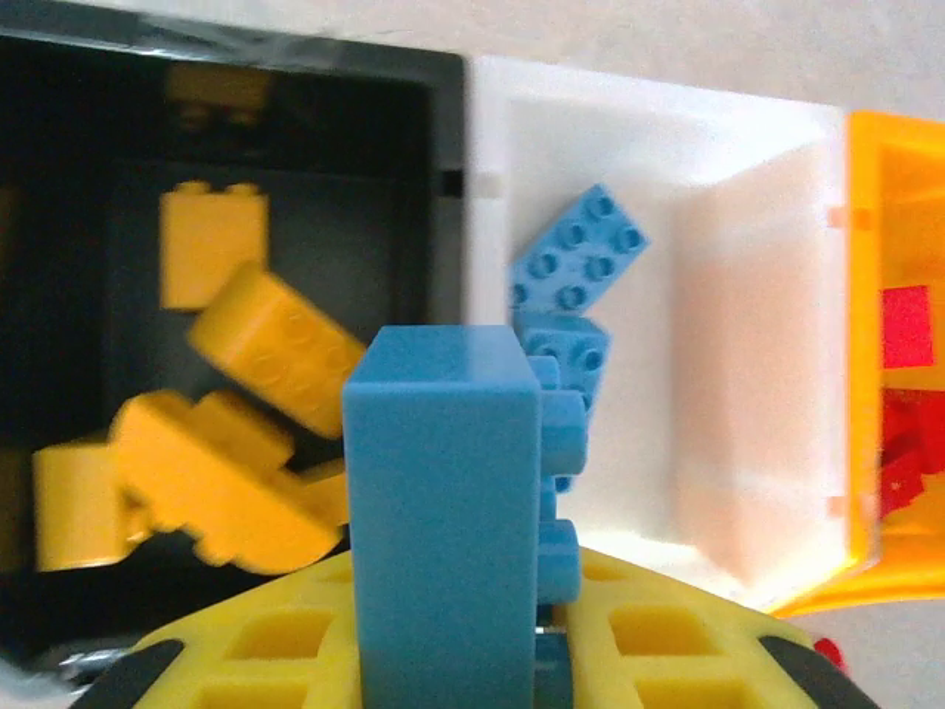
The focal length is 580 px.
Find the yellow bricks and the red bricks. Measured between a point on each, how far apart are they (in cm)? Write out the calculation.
Yellow bricks: pixel (251, 338), depth: about 18.2 cm
Red bricks: pixel (908, 327), depth: about 22.6 cm
Offset in the image plane: about 24.2 cm
Depth offset = 22.6 - 18.2 = 4.4 cm
Total distance = sqrt(offset in the image plane^2 + depth offset^2) = sqrt(24.2^2 + 4.4^2) = 24.6 cm
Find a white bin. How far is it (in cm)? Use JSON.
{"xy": [737, 296], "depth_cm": 21.2}
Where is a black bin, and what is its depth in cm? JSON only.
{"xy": [324, 65], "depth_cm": 14.2}
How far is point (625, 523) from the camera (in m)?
0.24
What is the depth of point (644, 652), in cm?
7.0
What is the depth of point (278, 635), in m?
0.07
